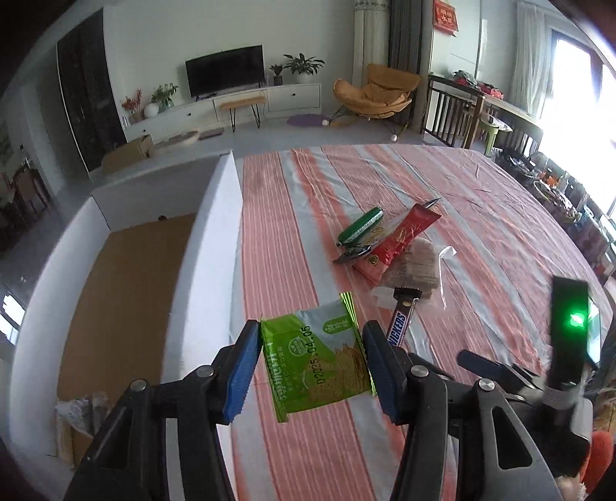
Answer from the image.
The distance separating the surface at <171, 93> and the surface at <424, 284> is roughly 3071 mm.
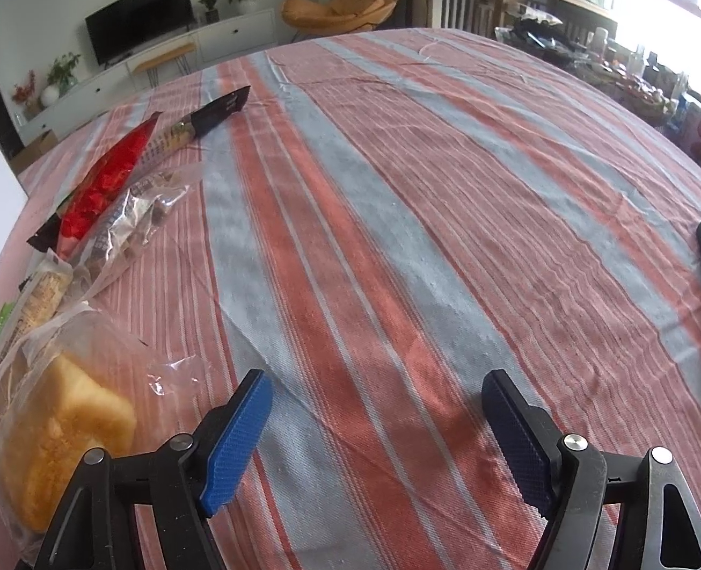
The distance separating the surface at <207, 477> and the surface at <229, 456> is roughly 13 mm.
